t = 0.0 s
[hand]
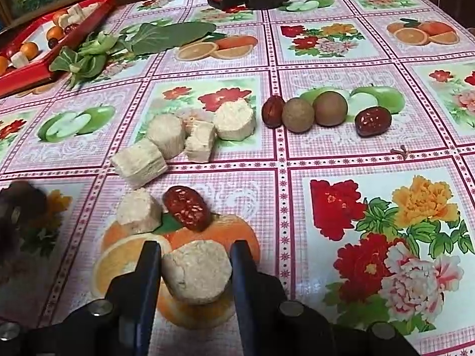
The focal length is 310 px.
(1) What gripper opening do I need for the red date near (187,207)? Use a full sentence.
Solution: The red date near (187,207) measures 18 mm across.
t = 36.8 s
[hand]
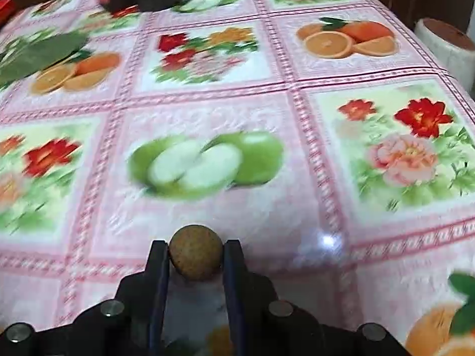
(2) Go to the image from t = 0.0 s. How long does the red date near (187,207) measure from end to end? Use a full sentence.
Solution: The span of the red date near (187,207) along its longest direction is 29 mm.
